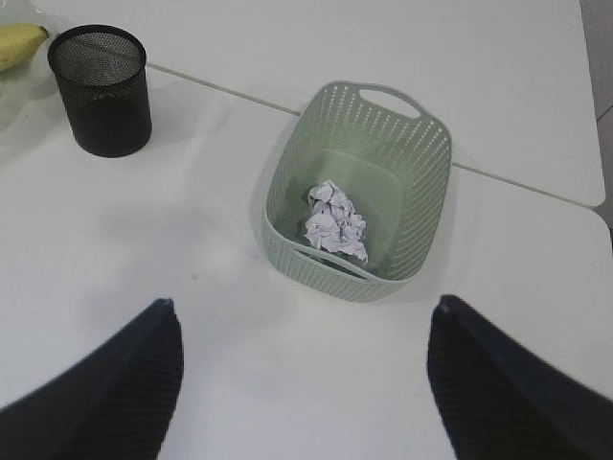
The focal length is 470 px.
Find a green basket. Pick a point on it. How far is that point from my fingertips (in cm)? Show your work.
Where the fingertips would meet: at (303, 310), depth ≈ 12.1 cm
Green basket: at (388, 158), depth ≈ 54.6 cm
Ahead = object depth - fingertip depth = 54.6 - 12.1 = 42.5 cm
Right of the fingertips ≈ 9.4 cm
Down from the fingertips ≈ -8.7 cm
Straight-line distance = sqrt(ahead^2 + right^2 + down^2) = sqrt(42.5^2 + 9.4^2 + (-8.7)^2) = 44.4 cm
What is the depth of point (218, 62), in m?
0.600
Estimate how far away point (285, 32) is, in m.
0.652
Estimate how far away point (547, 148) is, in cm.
62.5
